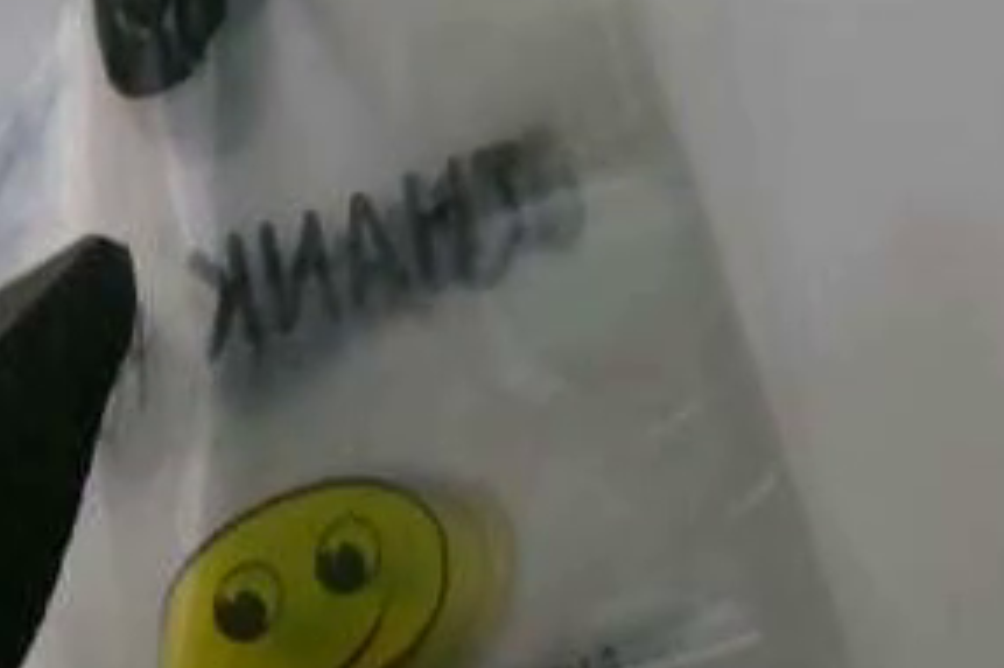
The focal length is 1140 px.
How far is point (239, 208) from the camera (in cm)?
40.4
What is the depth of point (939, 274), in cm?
40.5
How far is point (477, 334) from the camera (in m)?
0.422
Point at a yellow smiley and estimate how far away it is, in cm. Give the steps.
Location: (341, 592)
Edge pixels: (161, 667), (483, 531)
Size in pixels = √((483 − 161)² + (667 − 531)²) = 350 px
Actual size ≈ 12.0 cm
Distance from the camera = focal length × actual size ÷ size in pixels = 1140 × 12.0 ÷ 350 = 39.1 cm
